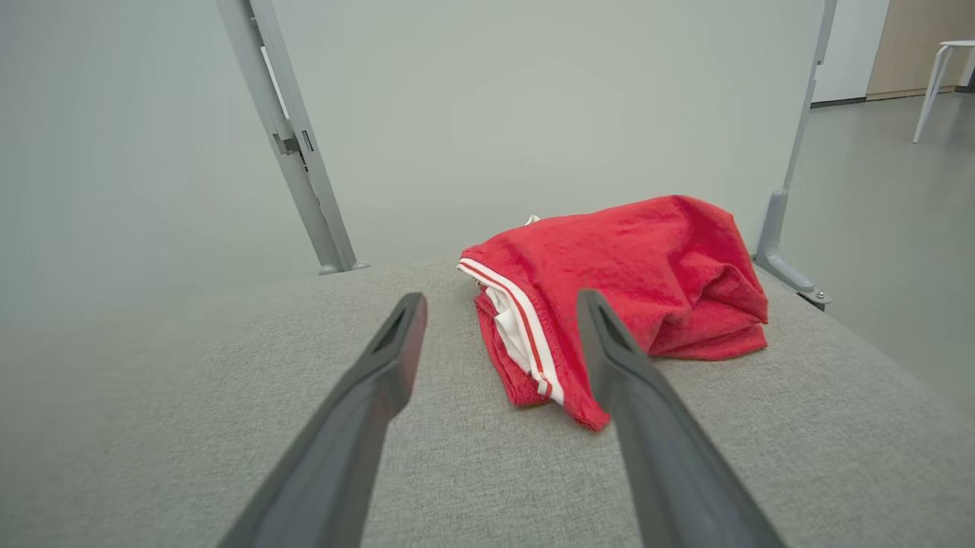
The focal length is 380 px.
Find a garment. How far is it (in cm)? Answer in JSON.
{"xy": [633, 274], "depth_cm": 25.7}
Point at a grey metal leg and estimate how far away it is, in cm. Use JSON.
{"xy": [773, 224], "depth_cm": 84.1}
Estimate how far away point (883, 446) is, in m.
0.195
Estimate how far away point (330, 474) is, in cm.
6.1
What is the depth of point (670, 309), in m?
0.237
